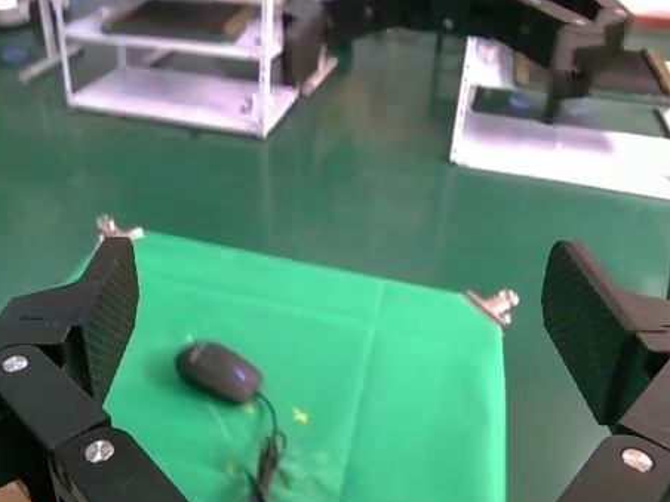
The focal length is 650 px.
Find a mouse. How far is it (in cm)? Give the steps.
Pixel: (214, 367)
Edges: (180, 352), (257, 391)
Apparent size = √((257 - 180)² + (391 - 352)²) = 86 px
True size ≈ 9.6 cm
Distance from the camera = focal length · true size / apparent size = 650 · 9.6 / 86 = 72.6 cm
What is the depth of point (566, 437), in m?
1.441
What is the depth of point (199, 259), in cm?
90.7
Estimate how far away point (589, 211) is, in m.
2.162
